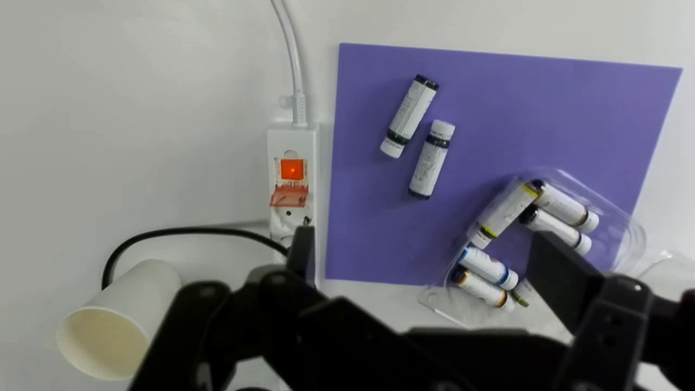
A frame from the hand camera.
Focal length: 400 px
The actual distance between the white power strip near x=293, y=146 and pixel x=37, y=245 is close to 0.34m.
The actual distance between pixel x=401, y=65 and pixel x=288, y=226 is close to 0.19m.
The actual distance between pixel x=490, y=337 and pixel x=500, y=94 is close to 0.34m.
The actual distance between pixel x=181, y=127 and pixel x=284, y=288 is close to 0.35m.
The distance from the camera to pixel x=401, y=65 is 0.38m.
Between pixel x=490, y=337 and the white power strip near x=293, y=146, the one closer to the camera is pixel x=490, y=337.
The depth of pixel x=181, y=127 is 0.41m.
